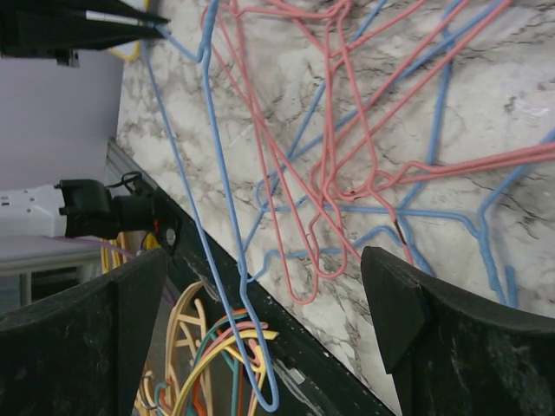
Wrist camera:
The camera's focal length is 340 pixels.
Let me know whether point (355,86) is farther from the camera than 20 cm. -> yes
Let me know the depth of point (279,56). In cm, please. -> 35.7 cm
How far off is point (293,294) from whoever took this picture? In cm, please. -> 36.0 cm
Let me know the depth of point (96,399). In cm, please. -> 8.9 cm
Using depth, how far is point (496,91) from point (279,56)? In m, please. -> 0.216 m
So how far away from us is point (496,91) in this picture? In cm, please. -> 21.4 cm
